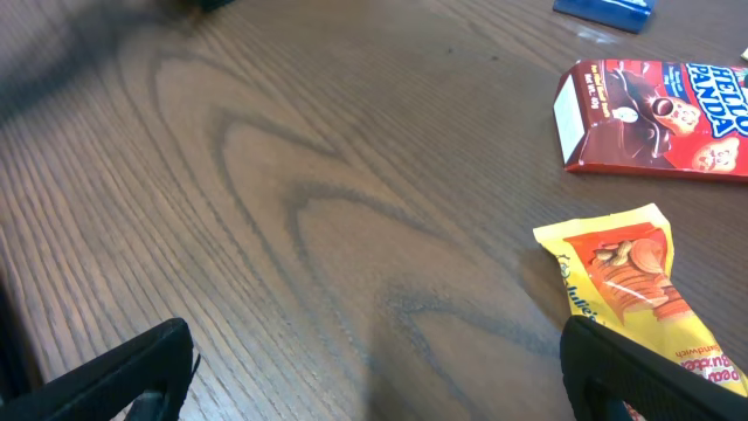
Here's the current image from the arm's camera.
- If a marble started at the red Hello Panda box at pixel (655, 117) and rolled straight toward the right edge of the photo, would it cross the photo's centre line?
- no
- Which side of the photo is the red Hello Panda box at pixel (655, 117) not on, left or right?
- left
